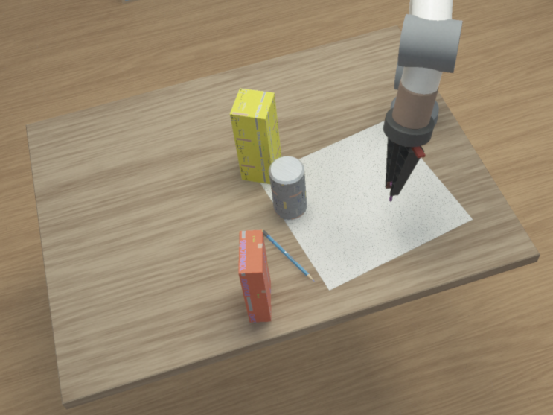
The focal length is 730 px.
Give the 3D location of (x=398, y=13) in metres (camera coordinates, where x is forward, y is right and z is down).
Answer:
(2.835, 0.475, -0.757)

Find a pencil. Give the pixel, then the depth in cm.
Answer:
(286, 255), 136.8 cm

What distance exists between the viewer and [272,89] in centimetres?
163.4

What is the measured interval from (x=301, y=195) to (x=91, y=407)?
1.008 meters

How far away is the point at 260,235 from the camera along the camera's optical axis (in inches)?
47.23

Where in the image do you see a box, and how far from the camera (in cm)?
(254, 276), 116.7 cm

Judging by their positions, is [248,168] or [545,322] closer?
[248,168]

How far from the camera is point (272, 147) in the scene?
4.605ft

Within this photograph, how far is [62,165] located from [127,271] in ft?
1.046

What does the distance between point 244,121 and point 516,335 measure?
1121 millimetres

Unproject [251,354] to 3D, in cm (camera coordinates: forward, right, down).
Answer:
(204.7, -6.9, 41.2)

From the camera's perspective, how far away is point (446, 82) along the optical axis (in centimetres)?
260.0

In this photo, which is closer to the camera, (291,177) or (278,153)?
(291,177)

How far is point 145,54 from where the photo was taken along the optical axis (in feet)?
9.206

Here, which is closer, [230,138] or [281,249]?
[281,249]

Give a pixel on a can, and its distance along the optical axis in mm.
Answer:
(288, 187), 1332 mm

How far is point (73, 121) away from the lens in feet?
5.324

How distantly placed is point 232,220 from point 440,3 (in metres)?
0.587

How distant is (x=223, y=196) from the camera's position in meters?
1.468

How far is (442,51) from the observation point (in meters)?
1.051
